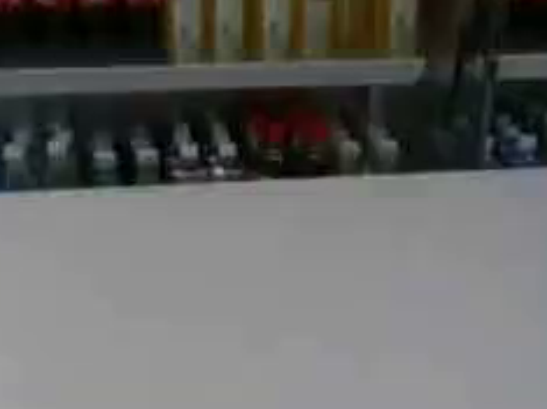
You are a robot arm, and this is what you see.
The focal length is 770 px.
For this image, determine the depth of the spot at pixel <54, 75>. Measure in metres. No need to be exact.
1.23 metres
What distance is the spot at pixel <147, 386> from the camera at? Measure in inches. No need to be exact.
13 inches
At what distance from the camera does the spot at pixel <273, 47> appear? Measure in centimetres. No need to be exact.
132 centimetres
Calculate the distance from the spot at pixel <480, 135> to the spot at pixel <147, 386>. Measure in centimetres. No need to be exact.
107 centimetres
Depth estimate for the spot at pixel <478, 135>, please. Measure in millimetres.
1311 millimetres
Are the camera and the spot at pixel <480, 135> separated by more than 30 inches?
yep
